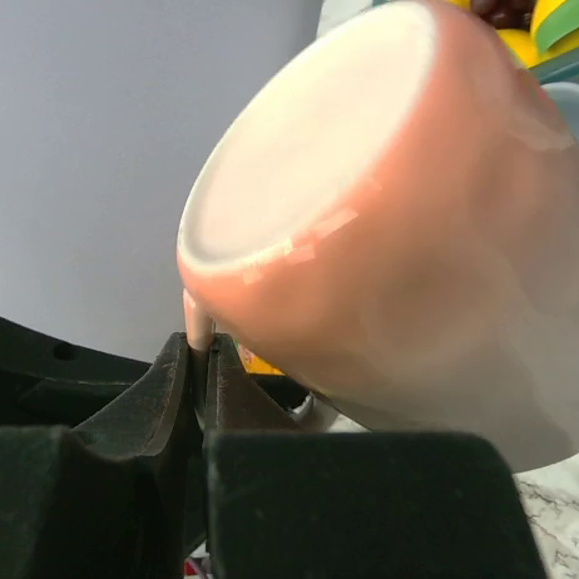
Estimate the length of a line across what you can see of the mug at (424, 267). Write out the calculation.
Physical size ≈ 7.7 cm
Opposite edges: (348, 416), (526, 72)
Apparent size = √((526 - 348)² + (416 - 72)²) = 387 px
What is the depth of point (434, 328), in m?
0.090
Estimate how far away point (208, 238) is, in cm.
10.7
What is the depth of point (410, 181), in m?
0.076
